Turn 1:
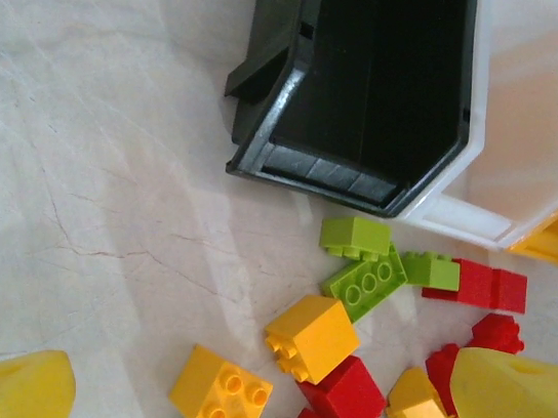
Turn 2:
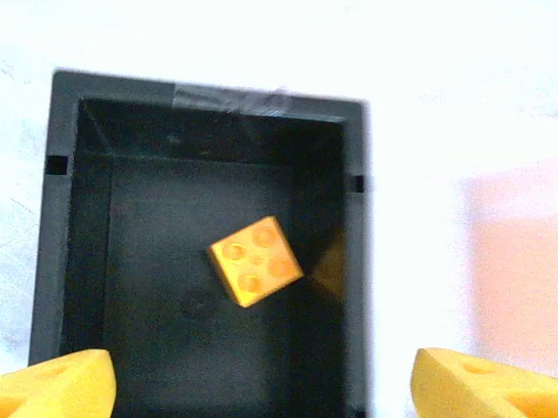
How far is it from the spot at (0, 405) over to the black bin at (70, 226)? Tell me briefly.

Around 7.8cm, point to point.

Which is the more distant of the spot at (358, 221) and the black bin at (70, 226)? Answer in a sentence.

The spot at (358, 221) is the farther one.

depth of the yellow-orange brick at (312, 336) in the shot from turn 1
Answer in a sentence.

That's 22.3cm.

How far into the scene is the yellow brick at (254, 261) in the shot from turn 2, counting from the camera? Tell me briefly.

Looks like 18.6cm.

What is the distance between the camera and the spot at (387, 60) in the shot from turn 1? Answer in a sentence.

The depth is 29.1cm.

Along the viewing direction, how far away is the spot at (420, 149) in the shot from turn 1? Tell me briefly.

Close to 24.7cm.

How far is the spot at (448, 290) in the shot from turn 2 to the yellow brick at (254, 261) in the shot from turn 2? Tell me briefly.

Roughly 13.7cm in a straight line.

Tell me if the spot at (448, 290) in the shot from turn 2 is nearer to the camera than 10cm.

nope

